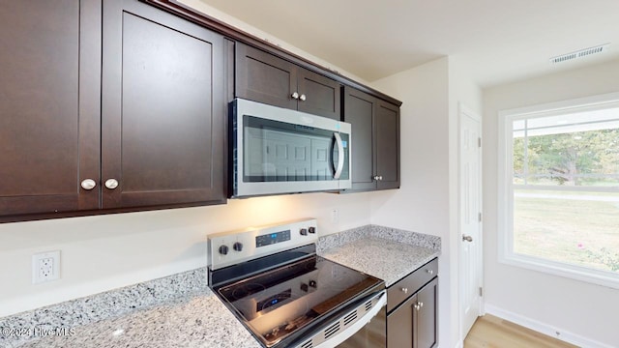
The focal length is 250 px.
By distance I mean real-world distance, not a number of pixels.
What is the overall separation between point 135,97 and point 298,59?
84 cm

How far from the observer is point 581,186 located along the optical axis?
226 cm

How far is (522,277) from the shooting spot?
2.51m

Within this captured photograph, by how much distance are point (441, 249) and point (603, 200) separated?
157cm

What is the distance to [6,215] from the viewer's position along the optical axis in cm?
68

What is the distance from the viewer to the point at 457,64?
6.91 ft

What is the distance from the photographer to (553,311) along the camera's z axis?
2330mm

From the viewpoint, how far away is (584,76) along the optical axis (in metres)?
2.18

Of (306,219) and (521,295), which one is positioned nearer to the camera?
(306,219)

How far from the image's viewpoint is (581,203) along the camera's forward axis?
226cm

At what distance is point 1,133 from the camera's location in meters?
0.68

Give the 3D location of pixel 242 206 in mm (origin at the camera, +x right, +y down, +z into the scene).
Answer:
(-421, 203, 1539)

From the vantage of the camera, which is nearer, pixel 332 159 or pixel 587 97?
pixel 332 159

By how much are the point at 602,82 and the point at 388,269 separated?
2.48 meters

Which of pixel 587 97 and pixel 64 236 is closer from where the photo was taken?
pixel 64 236

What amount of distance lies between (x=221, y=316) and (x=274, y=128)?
2.94ft

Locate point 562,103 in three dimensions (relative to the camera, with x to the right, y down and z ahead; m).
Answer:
(2.35, -0.65, 2.28)

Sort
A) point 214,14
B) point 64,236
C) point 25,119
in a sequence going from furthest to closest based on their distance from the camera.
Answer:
point 214,14 → point 64,236 → point 25,119

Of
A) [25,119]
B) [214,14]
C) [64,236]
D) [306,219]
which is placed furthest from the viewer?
[306,219]

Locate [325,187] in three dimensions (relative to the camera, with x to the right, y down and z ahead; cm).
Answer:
(10, 8, 148)

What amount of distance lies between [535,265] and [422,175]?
1587 mm

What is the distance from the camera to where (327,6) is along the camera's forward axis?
1399 mm

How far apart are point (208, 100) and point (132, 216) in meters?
0.66
